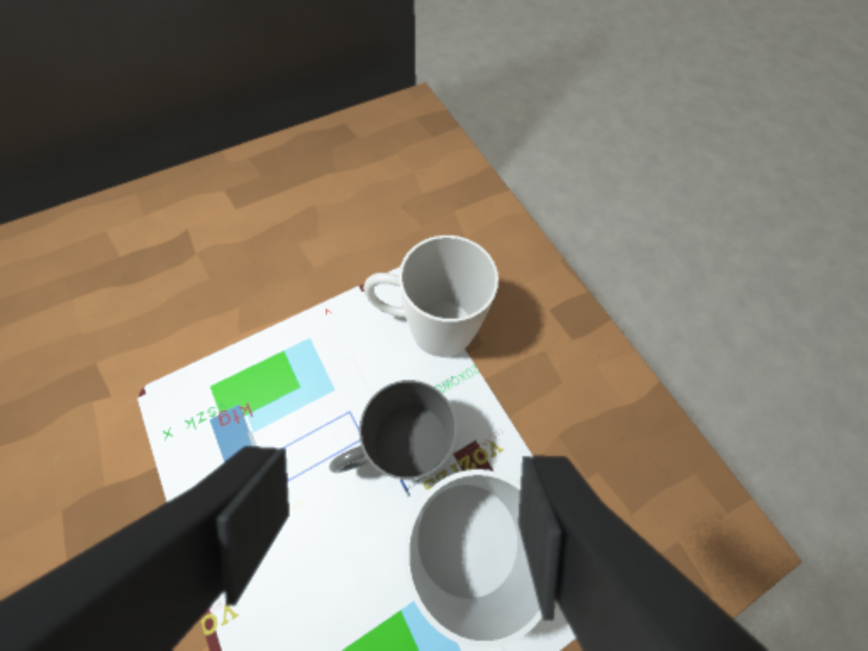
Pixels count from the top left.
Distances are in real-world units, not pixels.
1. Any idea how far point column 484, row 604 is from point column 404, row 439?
roughly 148 mm
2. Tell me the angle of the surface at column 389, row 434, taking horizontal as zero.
roughly 1 degree
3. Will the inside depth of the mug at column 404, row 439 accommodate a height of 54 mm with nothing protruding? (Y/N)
Y
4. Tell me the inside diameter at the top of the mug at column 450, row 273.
roughly 79 mm
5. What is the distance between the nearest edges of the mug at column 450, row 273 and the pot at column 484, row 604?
roughly 111 mm
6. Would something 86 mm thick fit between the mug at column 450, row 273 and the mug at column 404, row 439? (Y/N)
N
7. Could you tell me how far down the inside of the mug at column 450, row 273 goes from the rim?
roughly 109 mm
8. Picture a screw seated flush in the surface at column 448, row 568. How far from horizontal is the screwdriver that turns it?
roughly 90 degrees
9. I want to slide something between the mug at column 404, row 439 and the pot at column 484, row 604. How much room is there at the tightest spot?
roughly 9 mm
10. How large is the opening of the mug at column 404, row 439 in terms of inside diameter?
roughly 74 mm
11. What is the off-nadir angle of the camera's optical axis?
roughly 23 degrees
